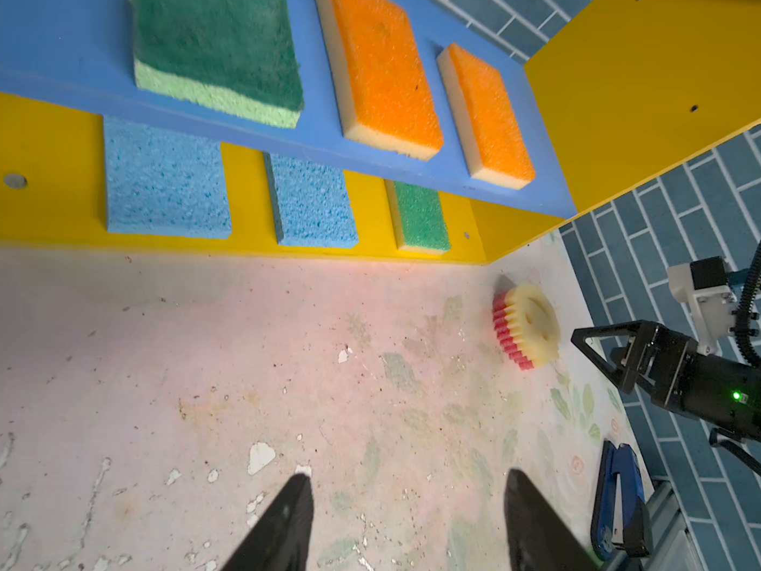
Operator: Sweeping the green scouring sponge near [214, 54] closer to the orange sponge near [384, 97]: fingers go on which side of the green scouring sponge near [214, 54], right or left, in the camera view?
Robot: left
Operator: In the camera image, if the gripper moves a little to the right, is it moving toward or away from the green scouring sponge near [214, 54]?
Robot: away from
